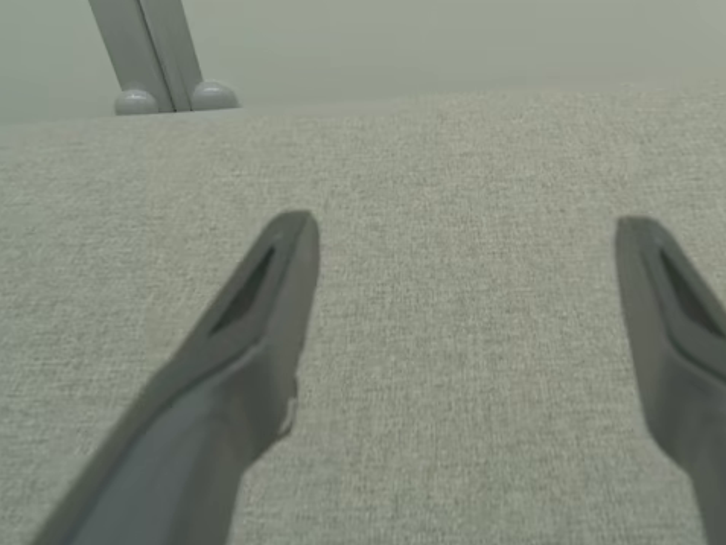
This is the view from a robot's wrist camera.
<question>Is the point at <212, 236> more than 120 millimetres from where the picture was taken?
(a) No (b) Yes</question>
<answer>(b) Yes</answer>
<question>So how far away from us is the point at <445, 184> in this picture?
(a) 185 millimetres (b) 306 millimetres</question>
<answer>(b) 306 millimetres</answer>
<question>How far does the camera sit from the point at <117, 177>?
(a) 209 millimetres (b) 338 millimetres (c) 548 millimetres (d) 129 millimetres</question>
<answer>(b) 338 millimetres</answer>
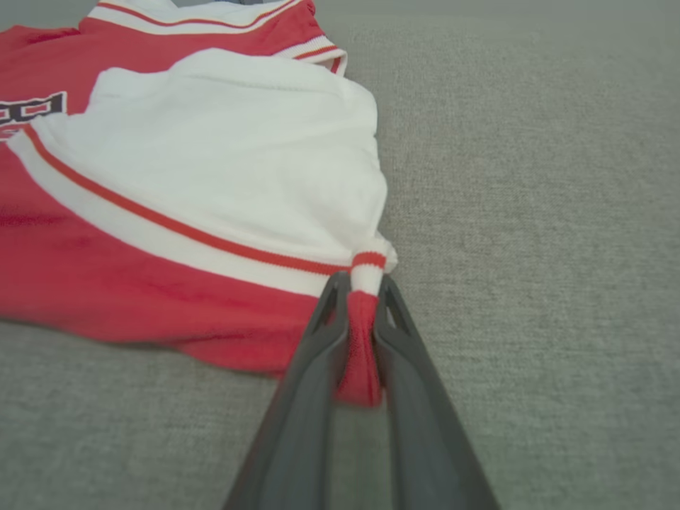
<question>Is the white sleeve seen at <234, 156> more than 300 millimetres from where the picture was taken?
(a) Yes (b) No</question>
<answer>(b) No</answer>
<question>So how far away from us is the point at <139, 154> in this picture?
(a) 137 millimetres (b) 83 millimetres</question>
<answer>(a) 137 millimetres</answer>
<question>How far does the camera sit from the point at <331, 110>?
(a) 152 millimetres (b) 213 millimetres</question>
<answer>(a) 152 millimetres</answer>
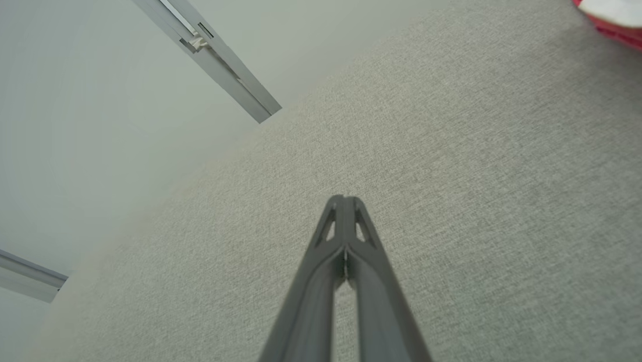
<question>Is the point at <481, 16> more than 200 millimetres from where the picture was taken?
(a) Yes (b) No</question>
<answer>(a) Yes</answer>
<question>So how far away from us is the point at <208, 273> in this picture?
(a) 259 millimetres (b) 418 millimetres (c) 1084 millimetres (d) 673 millimetres</question>
<answer>(a) 259 millimetres</answer>
<question>How far does the camera sit from the point at <265, 88>?
(a) 174 millimetres (b) 697 millimetres (c) 439 millimetres (d) 277 millimetres</question>
<answer>(b) 697 millimetres</answer>
